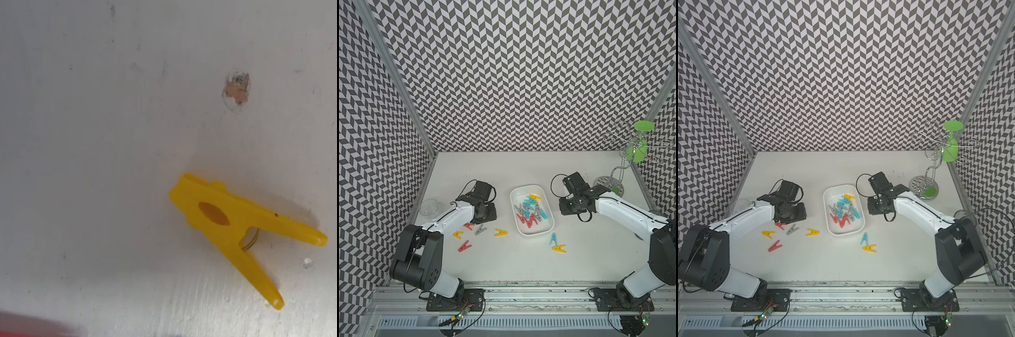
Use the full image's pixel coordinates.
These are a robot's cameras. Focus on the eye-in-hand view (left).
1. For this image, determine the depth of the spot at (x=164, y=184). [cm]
around 12.6 centimeters
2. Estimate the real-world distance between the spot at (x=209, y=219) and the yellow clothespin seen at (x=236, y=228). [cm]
around 1.0 centimeters
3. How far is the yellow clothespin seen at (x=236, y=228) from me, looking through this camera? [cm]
around 12.1 centimeters
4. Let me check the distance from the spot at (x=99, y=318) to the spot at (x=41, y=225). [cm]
around 3.7 centimeters
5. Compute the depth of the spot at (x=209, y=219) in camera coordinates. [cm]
around 12.2 centimeters
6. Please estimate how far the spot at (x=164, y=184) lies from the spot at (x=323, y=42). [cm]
around 7.5 centimeters
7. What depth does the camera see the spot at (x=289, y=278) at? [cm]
around 12.5 centimeters
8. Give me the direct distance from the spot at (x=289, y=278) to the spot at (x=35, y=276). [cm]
around 9.1 centimeters
